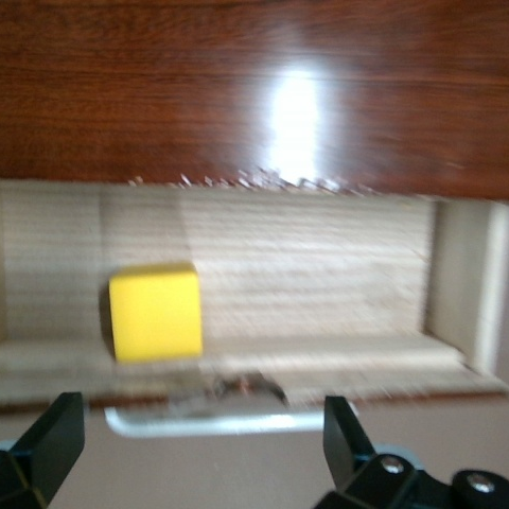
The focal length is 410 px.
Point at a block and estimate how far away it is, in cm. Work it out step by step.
Position in the image: (155, 314)
Edge pixels: (146, 265), (154, 361)
Size in pixels = √((154 - 146)² + (361 - 265)²) = 96 px
True size ≈ 5.8 cm
Distance = focal length × true size / size in pixels = 410 × 5.8 / 96 = 24.8 cm
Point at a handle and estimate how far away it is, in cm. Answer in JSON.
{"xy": [210, 422], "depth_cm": 25.7}
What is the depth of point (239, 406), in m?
0.25
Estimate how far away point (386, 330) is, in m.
0.30
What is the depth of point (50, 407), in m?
0.13
